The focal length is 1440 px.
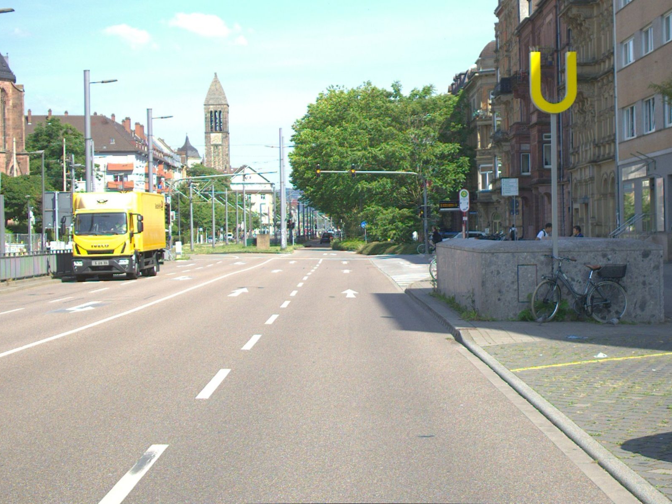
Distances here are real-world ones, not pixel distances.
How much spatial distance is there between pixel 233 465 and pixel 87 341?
10.9 metres

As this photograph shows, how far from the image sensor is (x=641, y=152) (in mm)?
66690

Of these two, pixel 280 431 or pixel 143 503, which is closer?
pixel 143 503

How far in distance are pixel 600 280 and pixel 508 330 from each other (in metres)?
3.43

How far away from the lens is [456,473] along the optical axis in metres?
9.16

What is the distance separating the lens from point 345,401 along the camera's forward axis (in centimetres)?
1304

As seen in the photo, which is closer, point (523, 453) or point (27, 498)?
point (27, 498)

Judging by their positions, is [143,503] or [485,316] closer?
[143,503]

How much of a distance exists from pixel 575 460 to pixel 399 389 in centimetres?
449

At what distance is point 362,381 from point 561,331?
23.6ft

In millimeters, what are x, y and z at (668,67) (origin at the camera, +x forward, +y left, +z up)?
(60365, -14008, 7709)

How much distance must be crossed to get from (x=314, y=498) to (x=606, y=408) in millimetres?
4759

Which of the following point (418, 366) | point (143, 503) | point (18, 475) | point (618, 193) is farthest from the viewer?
point (618, 193)

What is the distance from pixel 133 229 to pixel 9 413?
4116 cm

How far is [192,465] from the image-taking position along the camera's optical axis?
942 cm

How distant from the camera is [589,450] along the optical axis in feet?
33.3

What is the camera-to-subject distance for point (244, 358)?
1741cm

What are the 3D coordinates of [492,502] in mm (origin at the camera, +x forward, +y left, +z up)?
(8153, -888, -1409)

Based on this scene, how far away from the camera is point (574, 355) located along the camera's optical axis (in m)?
17.8

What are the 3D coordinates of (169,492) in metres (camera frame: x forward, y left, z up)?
(8.45, 0.98, -1.40)

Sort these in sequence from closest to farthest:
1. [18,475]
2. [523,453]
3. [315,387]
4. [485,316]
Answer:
1. [18,475]
2. [523,453]
3. [315,387]
4. [485,316]

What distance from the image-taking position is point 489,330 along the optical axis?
21.2m

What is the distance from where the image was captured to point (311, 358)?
17509 mm
